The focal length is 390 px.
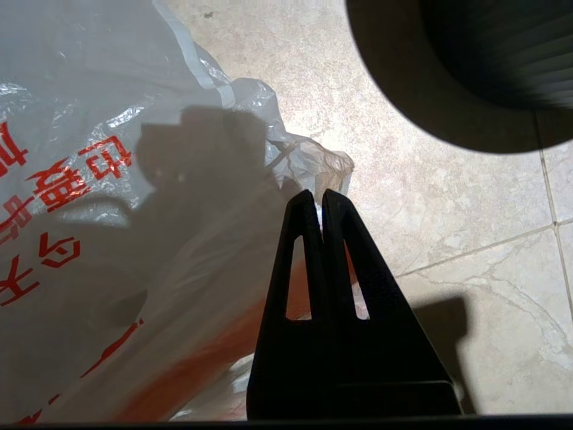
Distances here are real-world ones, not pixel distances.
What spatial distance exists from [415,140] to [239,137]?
16.5cm

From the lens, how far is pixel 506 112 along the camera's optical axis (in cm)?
31.8

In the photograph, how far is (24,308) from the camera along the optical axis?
0.194m

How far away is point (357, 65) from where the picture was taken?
30.6 centimetres

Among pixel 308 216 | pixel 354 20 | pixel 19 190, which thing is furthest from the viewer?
pixel 354 20

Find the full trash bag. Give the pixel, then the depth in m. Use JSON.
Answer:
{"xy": [52, 208], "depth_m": 0.193}

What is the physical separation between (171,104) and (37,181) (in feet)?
0.255

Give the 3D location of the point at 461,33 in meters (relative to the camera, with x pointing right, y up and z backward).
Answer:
(0.122, 0.126, -0.272)

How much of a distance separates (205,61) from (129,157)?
0.075 meters

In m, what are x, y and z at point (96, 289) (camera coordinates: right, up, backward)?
(-0.103, -0.040, -0.209)

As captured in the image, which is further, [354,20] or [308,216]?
[354,20]

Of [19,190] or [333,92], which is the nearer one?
[19,190]

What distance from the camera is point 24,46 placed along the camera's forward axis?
179mm

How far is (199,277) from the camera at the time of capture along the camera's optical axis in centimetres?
19.1

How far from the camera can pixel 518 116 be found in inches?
12.58

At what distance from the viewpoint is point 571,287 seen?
34.8cm

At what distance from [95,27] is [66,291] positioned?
13.8cm

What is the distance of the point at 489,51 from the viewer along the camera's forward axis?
0.260m
